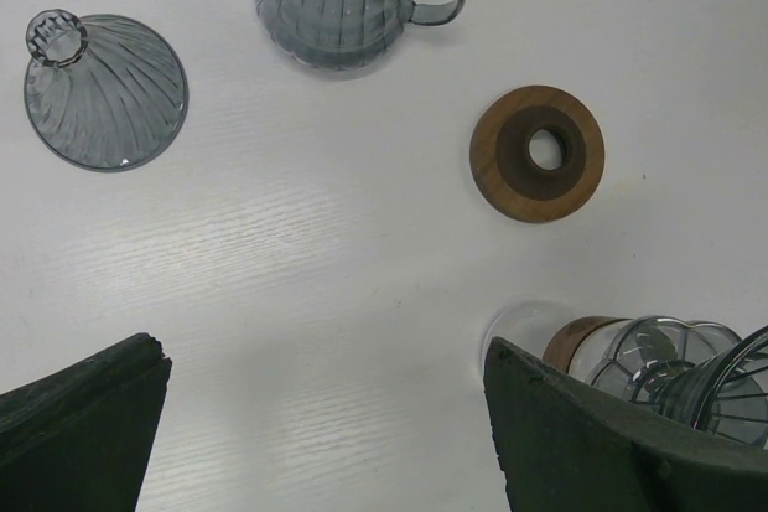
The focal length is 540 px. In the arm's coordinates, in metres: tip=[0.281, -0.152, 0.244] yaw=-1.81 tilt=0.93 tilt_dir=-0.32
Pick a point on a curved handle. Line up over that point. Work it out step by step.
Curved handle: at (431, 15)
Where the gripper would land: (300, 320)
Offset right in the picture ≈ 0.088 m
Offset up in the picture ≈ 0.212 m
Picture right, in the arm's axes = (cos(yaw), sin(yaw)) = (cos(-1.81), sin(-1.81)) = (-0.237, -0.972)
Picture up, in the arm's axes = (-sin(yaw), cos(yaw)) = (0.972, -0.237)
Move = offset right × picture right + offset up × picture up = 0.088 × (-0.237, -0.972) + 0.212 × (0.972, -0.237) = (0.185, -0.136) m
New position = tip + move = (0.281, -0.152) + (0.185, -0.136) = (0.466, -0.288) m
Distance to move = √(0.185² + (-0.136)²) = 0.230 m
Lined up to begin with (within 0.02 m)? 0.230 ≥ 0.02, so no
